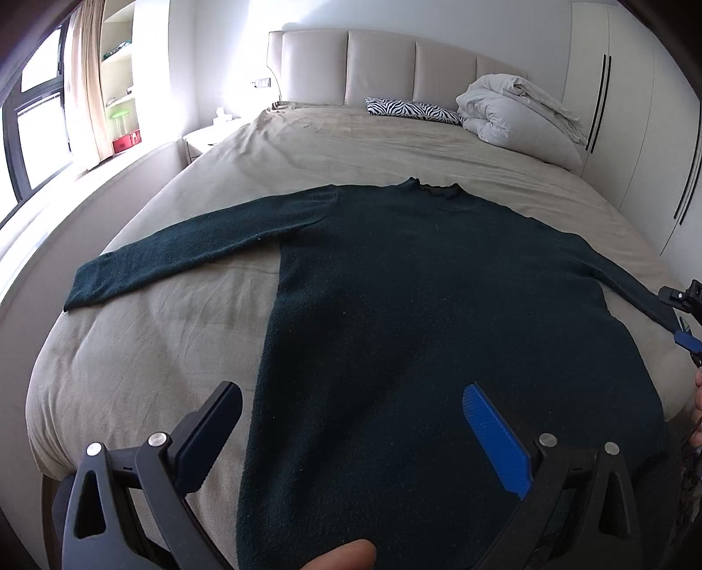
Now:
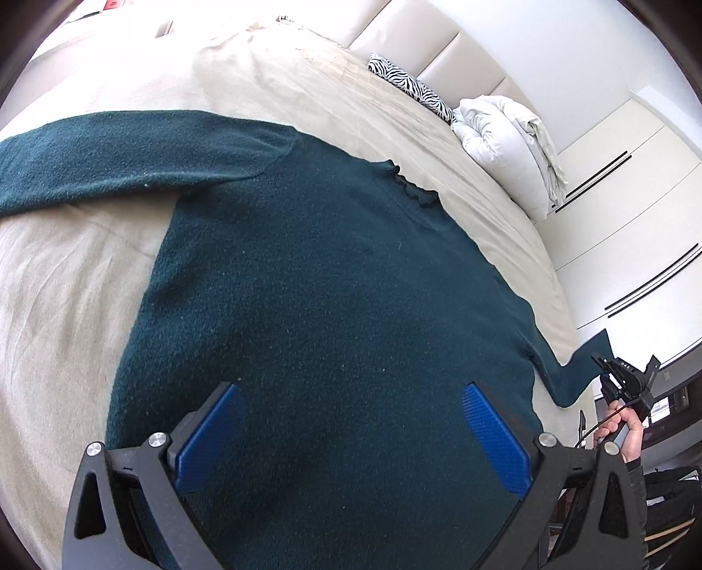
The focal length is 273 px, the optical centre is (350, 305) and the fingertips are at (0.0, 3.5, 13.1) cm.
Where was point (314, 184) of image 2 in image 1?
[362, 212]
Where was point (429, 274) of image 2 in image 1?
[469, 240]
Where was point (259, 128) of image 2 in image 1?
[310, 193]
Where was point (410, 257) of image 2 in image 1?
[448, 233]
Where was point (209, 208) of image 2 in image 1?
[301, 241]
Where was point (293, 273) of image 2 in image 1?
[364, 259]
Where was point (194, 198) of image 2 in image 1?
[290, 239]
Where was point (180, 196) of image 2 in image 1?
[281, 240]
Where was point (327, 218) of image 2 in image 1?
[378, 226]
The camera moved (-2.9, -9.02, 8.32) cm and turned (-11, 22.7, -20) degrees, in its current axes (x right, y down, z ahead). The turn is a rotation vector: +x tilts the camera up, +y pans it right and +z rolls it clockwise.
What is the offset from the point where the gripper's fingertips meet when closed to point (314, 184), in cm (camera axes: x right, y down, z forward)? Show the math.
Same point in image 1: (362, 212)
Lens distortion: too large to triangulate
Estimated depth: about 22.5 cm
Right of the camera: about -3.2 cm
Down from the camera: about -10.8 cm
Offset = (right, down, depth) - fingertips = (-3.2, -10.8, 22.5) - (0.0, 3.5, 13.1) = (-3.2, -14.3, 9.4) cm
Between the fingers? no
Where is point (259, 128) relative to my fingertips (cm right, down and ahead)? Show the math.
Same point in image 1: (310, 193)
Lens distortion: too large to triangulate
Estimated depth: about 22.6 cm
Right of the camera: about -9.4 cm
Down from the camera: about -18.3 cm
Offset = (right, down, depth) - fingertips = (-9.4, -18.3, 22.6) - (0.0, 3.5, 13.1) = (-9.4, -21.8, 9.5) cm
Between the fingers? no
